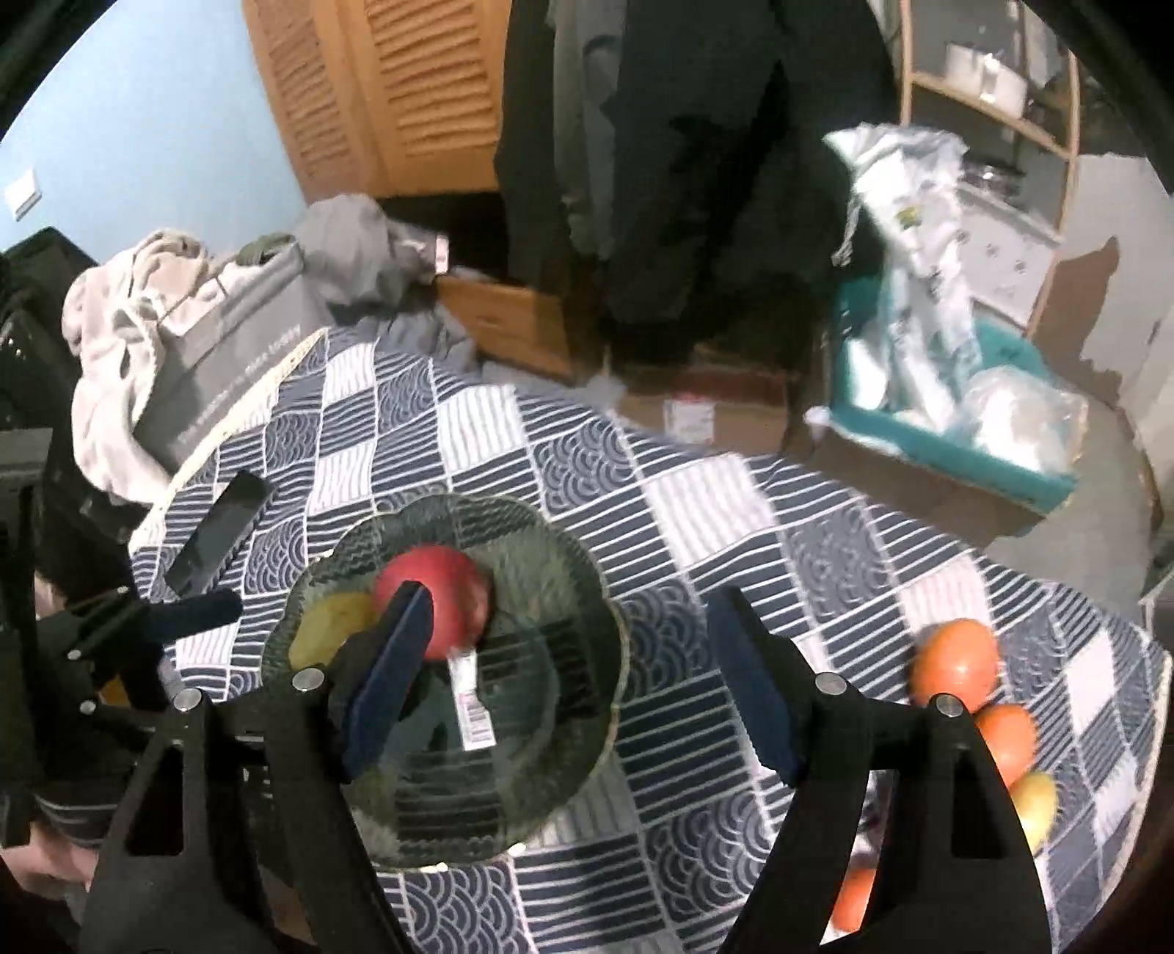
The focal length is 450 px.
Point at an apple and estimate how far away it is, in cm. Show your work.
Position in the image: (458, 588)
Edges: (392, 558), (479, 637)
Size in pixels = √((479 - 392)² + (637 - 558)²) = 118 px
Physical size ≈ 7.3 cm
Distance = focal length × physical size / size in pixels = 450 × 7.3 / 118 = 27.8 cm
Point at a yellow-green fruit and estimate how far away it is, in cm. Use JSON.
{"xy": [336, 617], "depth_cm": 24.8}
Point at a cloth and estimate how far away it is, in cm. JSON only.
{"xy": [666, 839], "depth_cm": 18.2}
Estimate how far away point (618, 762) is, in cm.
20.8
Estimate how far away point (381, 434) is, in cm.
41.4
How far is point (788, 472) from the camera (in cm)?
30.3
